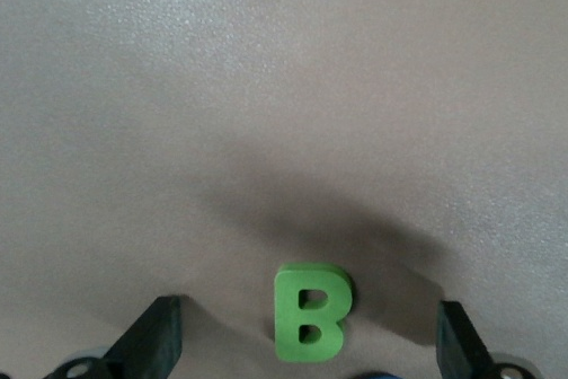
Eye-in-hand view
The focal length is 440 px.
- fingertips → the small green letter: 19 millimetres
